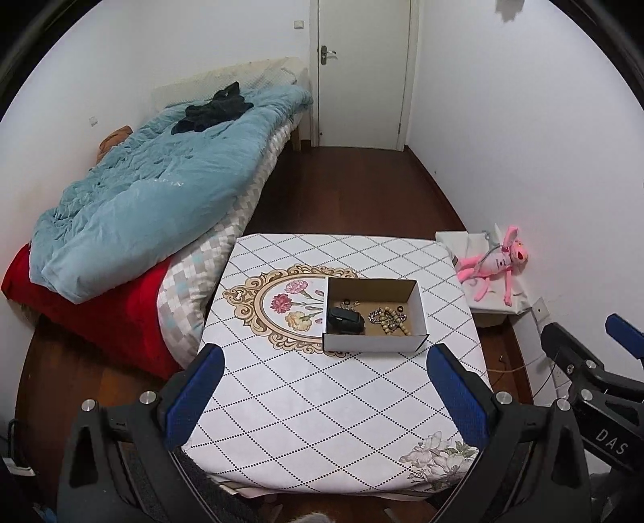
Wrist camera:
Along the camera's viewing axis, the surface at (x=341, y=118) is 198.9cm out.
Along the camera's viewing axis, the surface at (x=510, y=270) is 79.4cm out.
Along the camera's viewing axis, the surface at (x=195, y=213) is 53.8cm out.
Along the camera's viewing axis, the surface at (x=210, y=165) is 62.1cm out.
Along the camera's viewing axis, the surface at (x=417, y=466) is 28.5cm out.
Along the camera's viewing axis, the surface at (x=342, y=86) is 173.9cm out.
